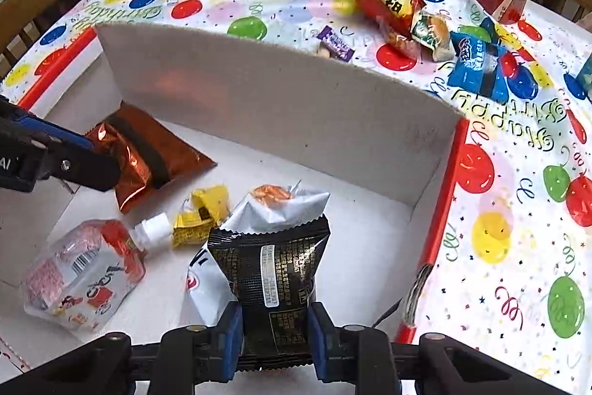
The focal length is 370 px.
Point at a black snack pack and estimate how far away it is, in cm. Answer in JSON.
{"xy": [273, 273], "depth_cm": 14.2}
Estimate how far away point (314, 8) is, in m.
0.391
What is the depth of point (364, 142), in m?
0.240
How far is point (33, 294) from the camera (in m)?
0.191
